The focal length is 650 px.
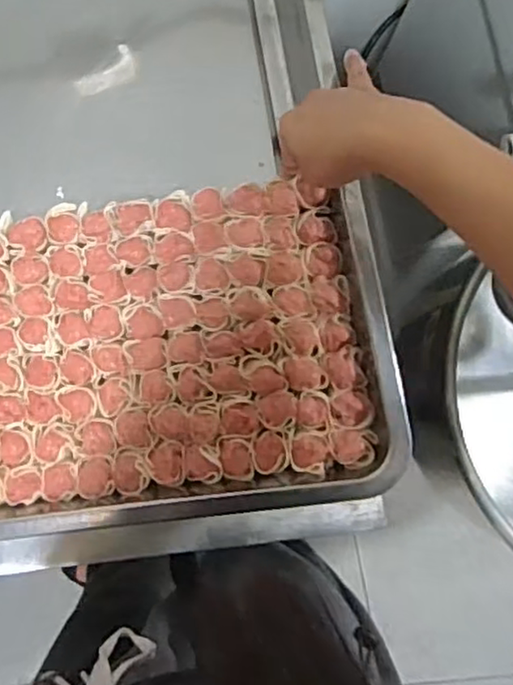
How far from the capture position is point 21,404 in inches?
19.33

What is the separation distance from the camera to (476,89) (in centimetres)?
67.5

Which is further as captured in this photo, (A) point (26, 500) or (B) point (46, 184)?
(B) point (46, 184)

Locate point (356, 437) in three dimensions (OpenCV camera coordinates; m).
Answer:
(0.067, 0.066, 0.505)

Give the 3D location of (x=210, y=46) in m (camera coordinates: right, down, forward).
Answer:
(-0.043, -0.262, 0.556)

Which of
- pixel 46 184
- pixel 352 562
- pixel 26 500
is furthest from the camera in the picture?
pixel 352 562

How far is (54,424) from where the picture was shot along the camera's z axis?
1.627 ft

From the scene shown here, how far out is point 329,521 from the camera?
20.97 inches

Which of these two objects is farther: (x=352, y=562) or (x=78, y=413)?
(x=352, y=562)

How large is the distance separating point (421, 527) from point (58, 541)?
912mm

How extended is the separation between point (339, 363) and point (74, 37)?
1.196 feet

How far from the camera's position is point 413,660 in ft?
4.162

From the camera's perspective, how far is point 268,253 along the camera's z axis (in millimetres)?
508

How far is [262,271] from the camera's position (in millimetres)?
509

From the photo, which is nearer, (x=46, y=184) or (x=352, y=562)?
(x=46, y=184)

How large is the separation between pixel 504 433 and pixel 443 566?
367 millimetres

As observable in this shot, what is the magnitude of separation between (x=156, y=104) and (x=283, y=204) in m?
0.158

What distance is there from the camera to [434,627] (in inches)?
49.72

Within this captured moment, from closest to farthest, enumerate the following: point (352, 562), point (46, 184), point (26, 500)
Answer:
point (26, 500) → point (46, 184) → point (352, 562)

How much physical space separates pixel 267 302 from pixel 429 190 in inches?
6.54

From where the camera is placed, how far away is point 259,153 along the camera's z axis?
0.544 meters

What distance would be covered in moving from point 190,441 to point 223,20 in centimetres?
36.4

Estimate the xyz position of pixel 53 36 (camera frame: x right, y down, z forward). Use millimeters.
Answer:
(-182, -274, 538)
